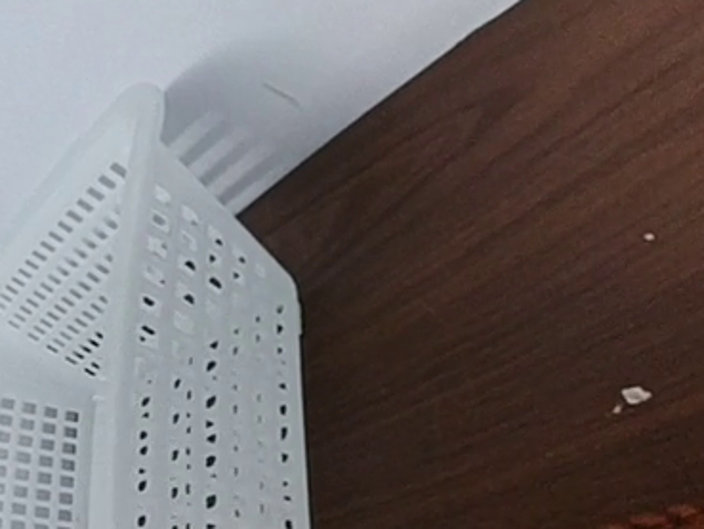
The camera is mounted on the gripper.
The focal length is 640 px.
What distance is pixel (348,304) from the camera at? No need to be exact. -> 10 in
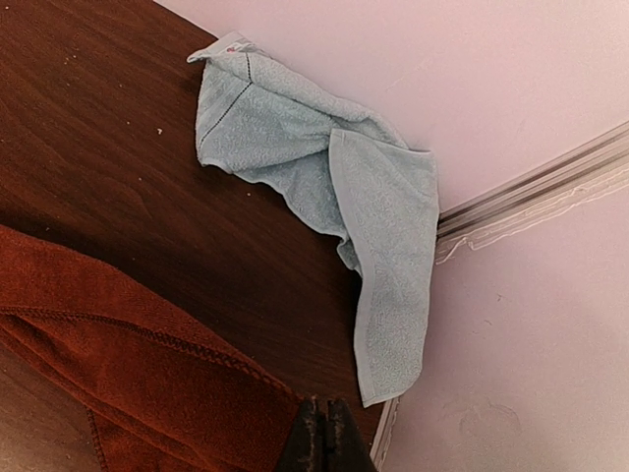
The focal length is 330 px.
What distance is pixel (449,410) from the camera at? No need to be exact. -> 12 in
